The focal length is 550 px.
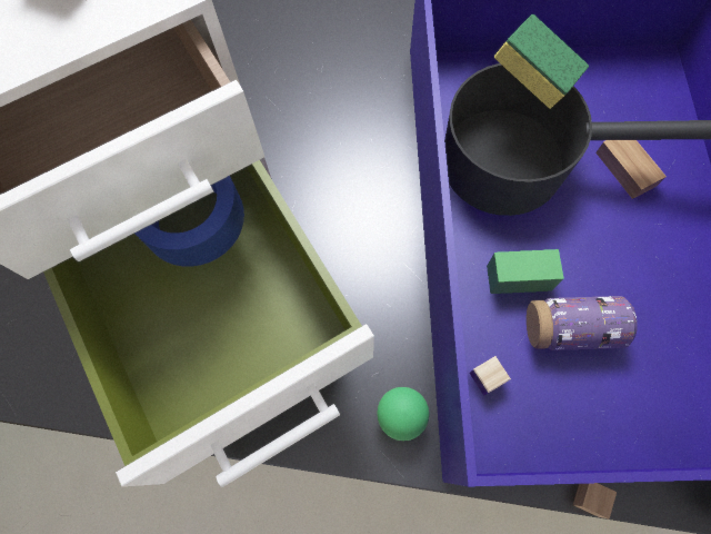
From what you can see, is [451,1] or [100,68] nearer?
[100,68]

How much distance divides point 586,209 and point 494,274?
0.566 ft

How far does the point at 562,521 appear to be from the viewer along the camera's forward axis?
57.36 inches

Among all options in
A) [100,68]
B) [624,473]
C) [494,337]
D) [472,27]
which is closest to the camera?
[624,473]

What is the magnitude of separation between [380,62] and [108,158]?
52.2cm

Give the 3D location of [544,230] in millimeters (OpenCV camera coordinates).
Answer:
(246, -47, 714)

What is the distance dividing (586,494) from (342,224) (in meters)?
0.42

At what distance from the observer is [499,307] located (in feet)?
2.23

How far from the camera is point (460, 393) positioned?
48.2 centimetres

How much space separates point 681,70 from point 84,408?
923 millimetres

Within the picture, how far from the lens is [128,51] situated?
545 mm

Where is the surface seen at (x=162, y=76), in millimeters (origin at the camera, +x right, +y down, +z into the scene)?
(-187, -185, 533)

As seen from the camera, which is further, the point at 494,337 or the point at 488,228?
the point at 488,228

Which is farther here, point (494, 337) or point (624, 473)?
point (494, 337)

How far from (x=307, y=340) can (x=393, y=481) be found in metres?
0.20

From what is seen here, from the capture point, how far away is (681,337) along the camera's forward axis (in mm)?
661

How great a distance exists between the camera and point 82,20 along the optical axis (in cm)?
42.4

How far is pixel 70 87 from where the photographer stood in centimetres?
53.1

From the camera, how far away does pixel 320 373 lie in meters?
0.47

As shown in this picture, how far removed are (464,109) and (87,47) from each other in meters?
0.48

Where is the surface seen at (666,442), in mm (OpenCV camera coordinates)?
(351, 198, 621)

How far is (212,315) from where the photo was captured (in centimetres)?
56.1

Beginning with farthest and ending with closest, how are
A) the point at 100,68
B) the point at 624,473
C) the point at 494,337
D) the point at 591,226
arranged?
the point at 591,226, the point at 494,337, the point at 100,68, the point at 624,473
